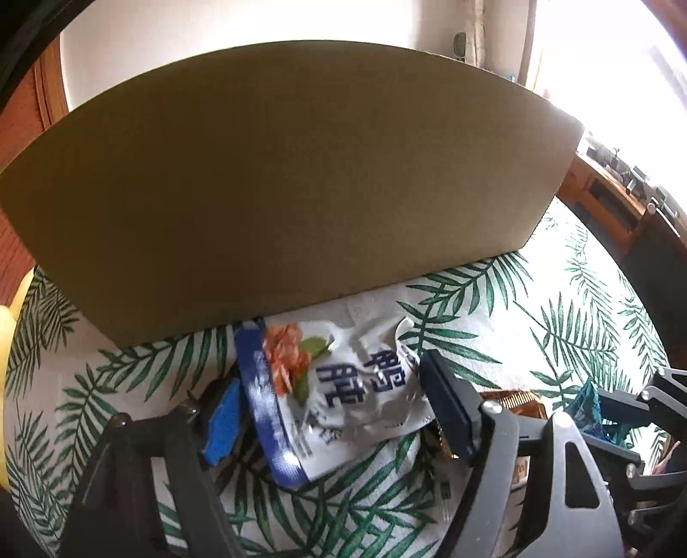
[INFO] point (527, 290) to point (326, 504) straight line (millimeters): 186
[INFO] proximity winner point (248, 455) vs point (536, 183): point (248, 455)
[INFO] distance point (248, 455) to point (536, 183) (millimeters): 212
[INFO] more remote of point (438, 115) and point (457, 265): point (457, 265)
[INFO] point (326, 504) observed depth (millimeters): 82
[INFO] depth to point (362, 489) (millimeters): 87
